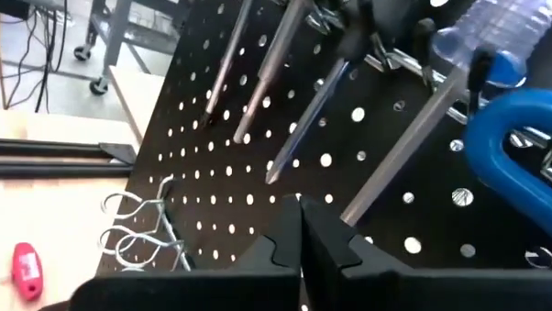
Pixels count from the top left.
- Along the camera's depth axis, how much farther is the spot at pixel (93, 71) than the spot at pixel (78, 182)?
- About 72.5 inches.
- For the spot at pixel (116, 42) and the spot at pixel (291, 162), which is farther from the camera?
- The spot at pixel (116, 42).
- Say the depth of the spot at pixel (27, 58).
- About 75.5 inches.
